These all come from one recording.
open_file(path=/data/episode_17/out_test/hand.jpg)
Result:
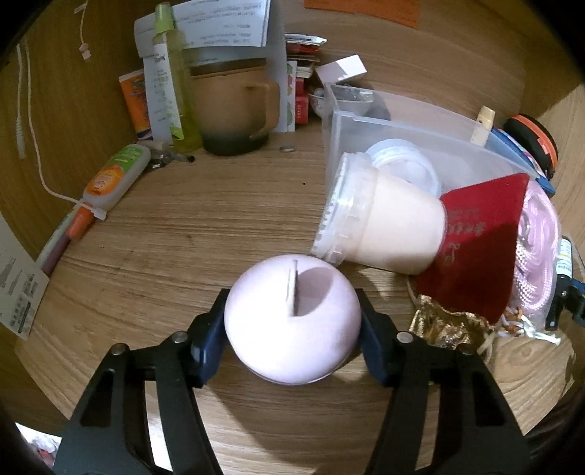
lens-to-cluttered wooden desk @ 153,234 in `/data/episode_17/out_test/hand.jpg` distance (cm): 16.4
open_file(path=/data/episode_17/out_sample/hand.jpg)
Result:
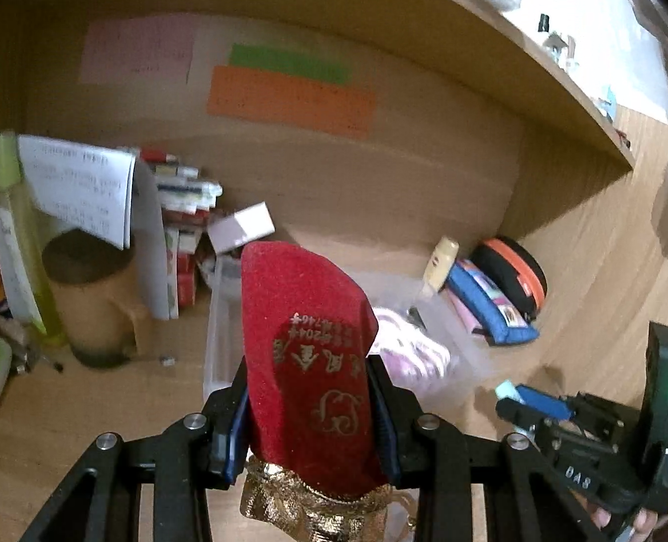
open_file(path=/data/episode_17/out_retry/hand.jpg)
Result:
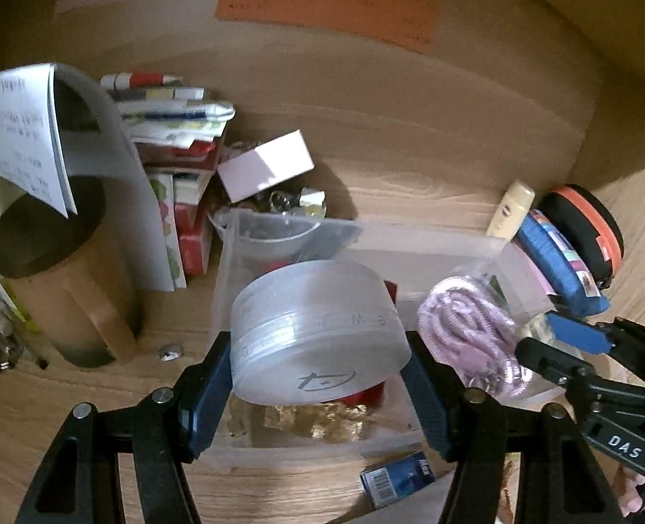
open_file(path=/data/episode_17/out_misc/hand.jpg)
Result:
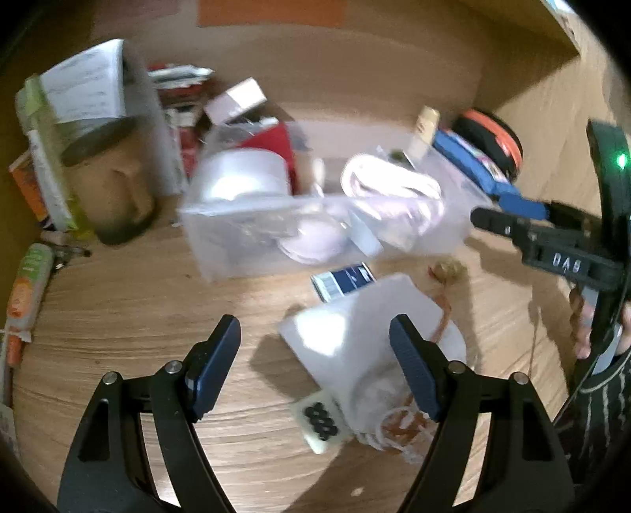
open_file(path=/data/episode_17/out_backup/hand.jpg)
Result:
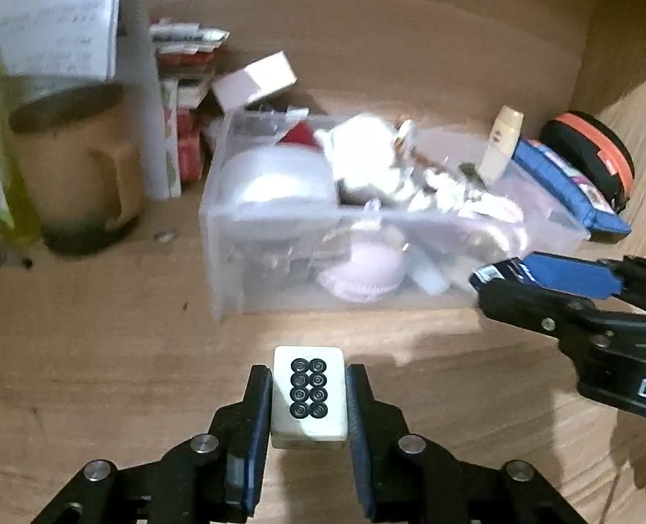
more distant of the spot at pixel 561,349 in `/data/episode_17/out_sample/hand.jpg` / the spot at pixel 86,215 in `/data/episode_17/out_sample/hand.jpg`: spot at pixel 561,349 in `/data/episode_17/out_sample/hand.jpg`
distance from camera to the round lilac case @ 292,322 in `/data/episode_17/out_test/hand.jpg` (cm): 8.1
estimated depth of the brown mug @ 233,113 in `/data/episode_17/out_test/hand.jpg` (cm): 20.7
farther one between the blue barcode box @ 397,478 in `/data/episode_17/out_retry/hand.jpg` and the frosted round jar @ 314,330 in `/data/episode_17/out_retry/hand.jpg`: blue barcode box
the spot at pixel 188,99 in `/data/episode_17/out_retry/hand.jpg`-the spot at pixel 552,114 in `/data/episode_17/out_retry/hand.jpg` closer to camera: spot at pixel 188,99 in `/data/episode_17/out_retry/hand.jpg`
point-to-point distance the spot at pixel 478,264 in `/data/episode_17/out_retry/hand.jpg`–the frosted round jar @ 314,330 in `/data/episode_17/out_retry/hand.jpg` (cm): 23.4
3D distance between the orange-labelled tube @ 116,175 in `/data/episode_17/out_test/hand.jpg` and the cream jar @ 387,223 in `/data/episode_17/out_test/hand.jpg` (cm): 26.8
